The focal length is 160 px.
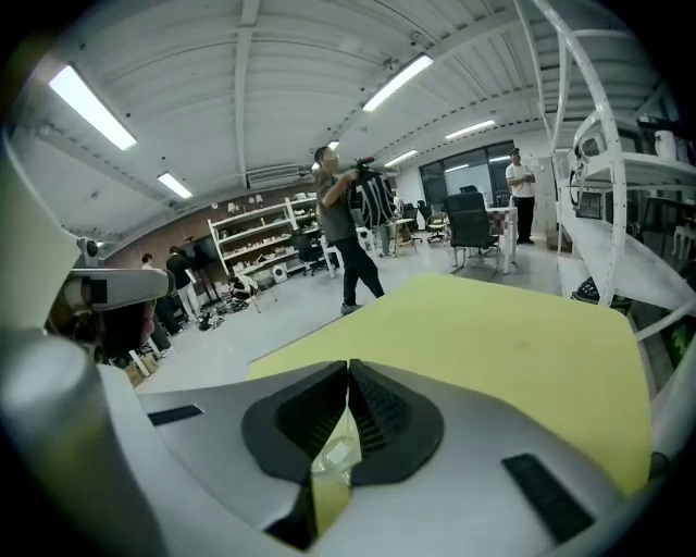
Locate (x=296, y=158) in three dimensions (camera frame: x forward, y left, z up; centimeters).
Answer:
(329.7, 128.2, 291.5)

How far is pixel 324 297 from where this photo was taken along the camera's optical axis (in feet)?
7.726

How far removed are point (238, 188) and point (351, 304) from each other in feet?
14.077

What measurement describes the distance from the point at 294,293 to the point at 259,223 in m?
2.308

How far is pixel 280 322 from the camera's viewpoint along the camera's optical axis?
195.1cm

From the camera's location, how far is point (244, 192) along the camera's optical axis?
3509 mm

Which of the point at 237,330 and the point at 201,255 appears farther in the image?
the point at 201,255

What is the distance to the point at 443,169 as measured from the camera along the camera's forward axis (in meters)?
4.266

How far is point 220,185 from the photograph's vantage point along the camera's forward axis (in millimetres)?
2934

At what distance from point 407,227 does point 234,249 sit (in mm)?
4083

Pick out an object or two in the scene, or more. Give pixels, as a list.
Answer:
- spoon (337, 450)

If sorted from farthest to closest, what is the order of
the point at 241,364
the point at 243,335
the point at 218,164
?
the point at 218,164, the point at 243,335, the point at 241,364

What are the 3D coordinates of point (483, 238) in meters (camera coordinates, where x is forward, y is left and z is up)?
(1.415, -1.391, 0.434)

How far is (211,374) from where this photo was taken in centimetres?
123.3

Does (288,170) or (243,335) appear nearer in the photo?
(243,335)

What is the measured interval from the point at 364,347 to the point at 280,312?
2.174m

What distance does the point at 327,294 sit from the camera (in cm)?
242.4

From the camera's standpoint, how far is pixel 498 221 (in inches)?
57.64
